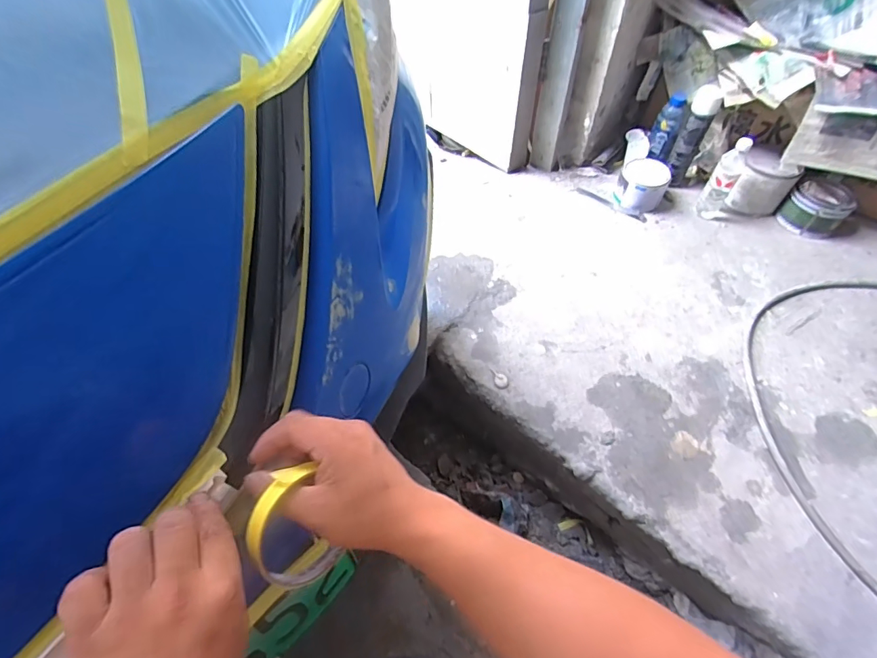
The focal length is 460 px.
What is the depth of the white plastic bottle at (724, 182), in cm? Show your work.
Endpoints: (742, 136), (706, 219)
Actual size: about 24.4 cm
Size in pixels = sqrt((742 - 706)^2 + (219 - 136)^2) = 90 px
Depth = focal length * actual size / size in pixels = 460 * 24.4 / 90 = 124.7 cm
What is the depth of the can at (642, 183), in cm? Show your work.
Endpoints: (642, 158), (642, 214)
Actual size: about 16.2 cm
Size in pixels = 214 - 158 = 56 px
Depth = focal length * actual size / size in pixels = 460 * 16.2 / 56 = 133.1 cm
